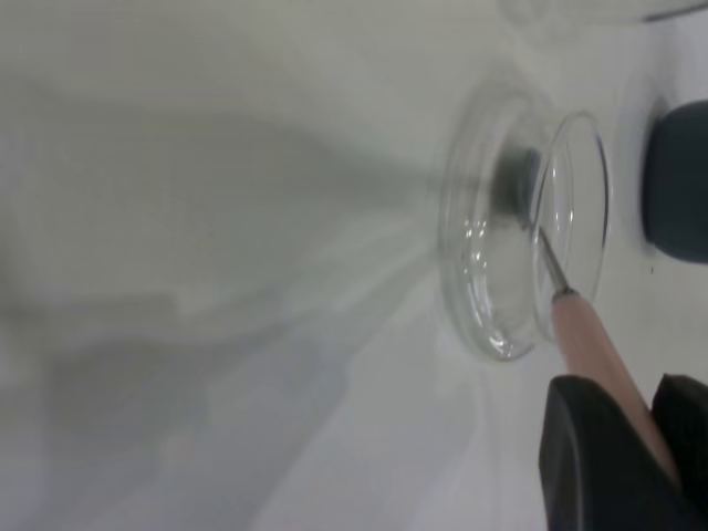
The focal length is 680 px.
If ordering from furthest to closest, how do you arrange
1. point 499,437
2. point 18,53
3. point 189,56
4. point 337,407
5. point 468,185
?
point 499,437, point 468,185, point 337,407, point 189,56, point 18,53

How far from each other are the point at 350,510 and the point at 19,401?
0.320 feet

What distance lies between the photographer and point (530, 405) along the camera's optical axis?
272 mm

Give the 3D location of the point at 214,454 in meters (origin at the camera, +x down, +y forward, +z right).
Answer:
(0.036, 0.134, -0.029)

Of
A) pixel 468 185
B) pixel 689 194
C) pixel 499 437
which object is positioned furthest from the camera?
pixel 689 194

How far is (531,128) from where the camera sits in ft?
0.81

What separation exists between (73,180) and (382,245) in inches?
3.40

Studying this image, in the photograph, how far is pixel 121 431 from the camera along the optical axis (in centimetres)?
11.6

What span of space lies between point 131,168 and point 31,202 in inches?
0.71

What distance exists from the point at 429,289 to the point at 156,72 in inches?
4.14

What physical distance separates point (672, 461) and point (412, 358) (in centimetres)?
10.2

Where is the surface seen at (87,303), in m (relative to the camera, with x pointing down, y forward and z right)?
(0.005, 0.108, -0.043)

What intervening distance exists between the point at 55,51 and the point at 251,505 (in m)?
0.10

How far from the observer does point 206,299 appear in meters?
0.13

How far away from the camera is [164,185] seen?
119 millimetres

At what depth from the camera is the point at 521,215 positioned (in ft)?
0.80

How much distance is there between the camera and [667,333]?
18.25 inches

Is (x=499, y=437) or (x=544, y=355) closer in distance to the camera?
(x=499, y=437)

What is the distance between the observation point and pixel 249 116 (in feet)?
0.44

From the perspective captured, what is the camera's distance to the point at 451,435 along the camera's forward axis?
218 millimetres

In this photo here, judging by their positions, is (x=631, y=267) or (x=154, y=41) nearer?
(x=154, y=41)

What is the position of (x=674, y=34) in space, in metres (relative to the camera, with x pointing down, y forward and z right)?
(-0.141, 0.402, 0.184)

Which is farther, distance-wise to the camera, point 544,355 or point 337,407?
point 544,355
